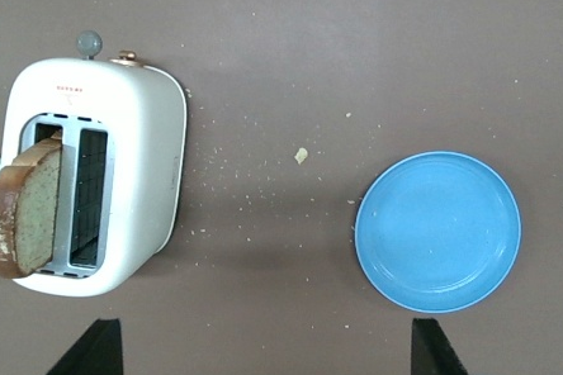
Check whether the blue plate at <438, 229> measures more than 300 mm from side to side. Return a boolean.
false
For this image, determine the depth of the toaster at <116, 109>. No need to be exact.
438 mm.
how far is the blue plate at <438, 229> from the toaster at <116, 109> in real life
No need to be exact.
Best guess: 395 mm.
